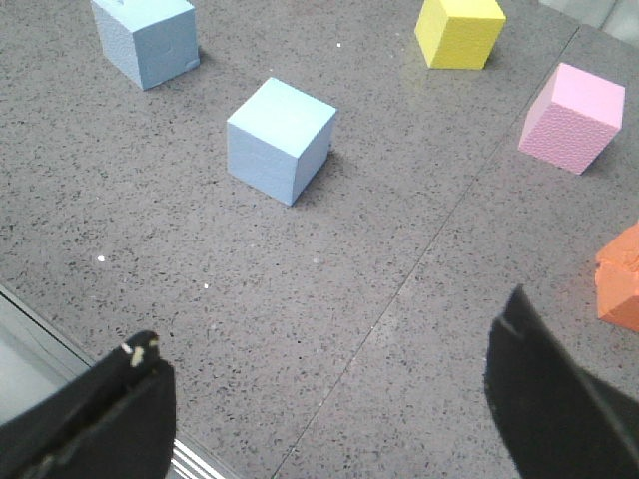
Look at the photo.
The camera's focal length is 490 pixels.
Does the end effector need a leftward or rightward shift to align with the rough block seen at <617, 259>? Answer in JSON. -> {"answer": "right"}
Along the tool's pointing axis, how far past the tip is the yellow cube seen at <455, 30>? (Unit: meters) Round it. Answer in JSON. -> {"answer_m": 0.42}
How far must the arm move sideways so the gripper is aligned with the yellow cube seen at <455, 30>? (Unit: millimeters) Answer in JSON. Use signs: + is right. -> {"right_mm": 128}
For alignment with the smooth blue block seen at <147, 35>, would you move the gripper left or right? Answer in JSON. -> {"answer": "left"}
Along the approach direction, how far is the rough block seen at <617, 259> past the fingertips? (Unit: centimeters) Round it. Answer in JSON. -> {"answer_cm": 24}
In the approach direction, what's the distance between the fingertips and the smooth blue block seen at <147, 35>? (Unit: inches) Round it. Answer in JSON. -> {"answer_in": 13}
